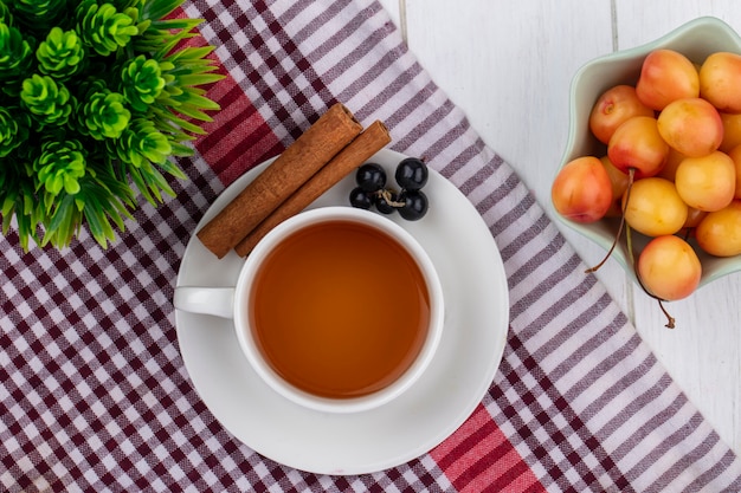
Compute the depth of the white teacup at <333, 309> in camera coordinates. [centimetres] 58.9 cm
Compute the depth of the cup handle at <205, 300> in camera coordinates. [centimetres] 55.6 cm
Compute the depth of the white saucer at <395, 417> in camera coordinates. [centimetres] 59.3 cm
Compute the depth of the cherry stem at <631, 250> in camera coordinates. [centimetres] 57.8 cm
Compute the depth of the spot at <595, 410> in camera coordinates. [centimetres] 62.3 cm
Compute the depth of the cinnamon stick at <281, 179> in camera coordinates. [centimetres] 58.1 cm
